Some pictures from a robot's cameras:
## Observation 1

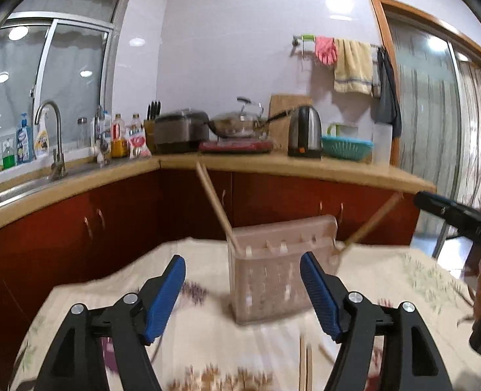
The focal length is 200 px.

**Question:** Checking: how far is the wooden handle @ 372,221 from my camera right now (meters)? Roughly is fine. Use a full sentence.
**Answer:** Looking through the camera, the wooden handle @ 372,221 is about 0.26 metres away.

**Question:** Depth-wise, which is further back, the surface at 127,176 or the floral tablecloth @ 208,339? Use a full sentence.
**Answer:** Between the surface at 127,176 and the floral tablecloth @ 208,339, the more distant from the lens is the surface at 127,176.

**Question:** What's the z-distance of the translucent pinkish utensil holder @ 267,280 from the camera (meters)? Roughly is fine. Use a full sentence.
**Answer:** The camera's distance to the translucent pinkish utensil holder @ 267,280 comes out to 0.24 metres.

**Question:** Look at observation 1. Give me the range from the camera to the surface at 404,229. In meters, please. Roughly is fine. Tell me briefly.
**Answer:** The surface at 404,229 sits 0.56 metres from the camera.

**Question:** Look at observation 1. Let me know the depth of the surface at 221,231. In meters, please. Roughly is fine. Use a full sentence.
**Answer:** The estimated depth of the surface at 221,231 from the camera is 0.82 metres.

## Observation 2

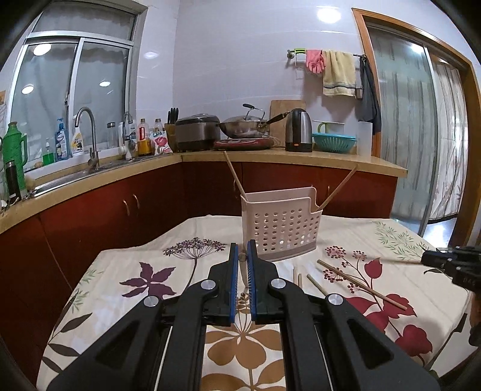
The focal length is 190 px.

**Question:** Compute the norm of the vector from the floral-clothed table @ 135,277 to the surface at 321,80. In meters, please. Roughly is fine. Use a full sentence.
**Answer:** Measured point to point, the floral-clothed table @ 135,277 and the surface at 321,80 are 1.47 metres apart.

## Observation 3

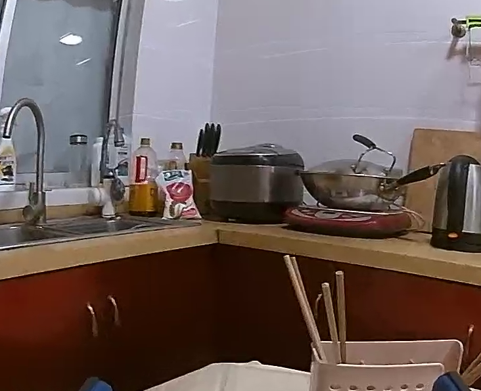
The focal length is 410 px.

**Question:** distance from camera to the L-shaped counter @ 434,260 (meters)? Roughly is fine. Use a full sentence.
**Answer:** The range from the camera to the L-shaped counter @ 434,260 is 0.74 metres.

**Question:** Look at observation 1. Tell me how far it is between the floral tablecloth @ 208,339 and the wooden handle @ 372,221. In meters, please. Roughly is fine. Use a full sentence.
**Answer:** The vector from the floral tablecloth @ 208,339 to the wooden handle @ 372,221 has a length of 0.31 metres.

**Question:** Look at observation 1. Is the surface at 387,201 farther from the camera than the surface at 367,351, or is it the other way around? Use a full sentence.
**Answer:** Seen from the camera, of the surface at 387,201 and the surface at 367,351 the further one is the surface at 387,201.

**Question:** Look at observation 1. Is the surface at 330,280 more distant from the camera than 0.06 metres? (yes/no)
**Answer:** Yes

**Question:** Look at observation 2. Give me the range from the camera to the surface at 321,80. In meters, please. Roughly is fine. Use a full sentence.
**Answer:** The range from the camera to the surface at 321,80 is 1.01 metres.

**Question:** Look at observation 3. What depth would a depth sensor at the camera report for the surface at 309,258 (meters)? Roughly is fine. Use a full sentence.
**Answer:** The camera sees the surface at 309,258 at a depth of 0.93 metres.

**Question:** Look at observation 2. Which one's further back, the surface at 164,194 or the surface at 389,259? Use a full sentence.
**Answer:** Given the surface at 164,194 and the surface at 389,259, the farther one from the lens is the surface at 164,194.

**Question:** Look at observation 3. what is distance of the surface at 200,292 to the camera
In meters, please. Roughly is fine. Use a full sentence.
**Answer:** The image puts the surface at 200,292 at a depth of 1.07 metres.

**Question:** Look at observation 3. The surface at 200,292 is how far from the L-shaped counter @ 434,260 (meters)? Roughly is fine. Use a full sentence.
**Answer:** The surface at 200,292 lies at a distance from the L-shaped counter @ 434,260 of about 0.62 metres.

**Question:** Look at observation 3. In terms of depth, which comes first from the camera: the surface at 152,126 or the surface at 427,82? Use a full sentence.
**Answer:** The nearer to the camera, of the surface at 152,126 and the surface at 427,82, is the surface at 427,82.

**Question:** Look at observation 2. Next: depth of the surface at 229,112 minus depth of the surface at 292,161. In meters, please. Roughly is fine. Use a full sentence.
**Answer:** The difference in camera distance, the surface at 229,112 minus the surface at 292,161, is 0.61 metres.

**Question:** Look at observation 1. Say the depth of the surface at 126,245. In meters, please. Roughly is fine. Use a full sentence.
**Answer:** Looking through the camera, the surface at 126,245 is about 0.69 metres away.

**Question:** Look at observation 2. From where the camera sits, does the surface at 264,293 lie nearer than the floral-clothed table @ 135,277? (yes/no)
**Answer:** Yes

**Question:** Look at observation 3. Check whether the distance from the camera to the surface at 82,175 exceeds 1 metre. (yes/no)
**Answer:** Yes

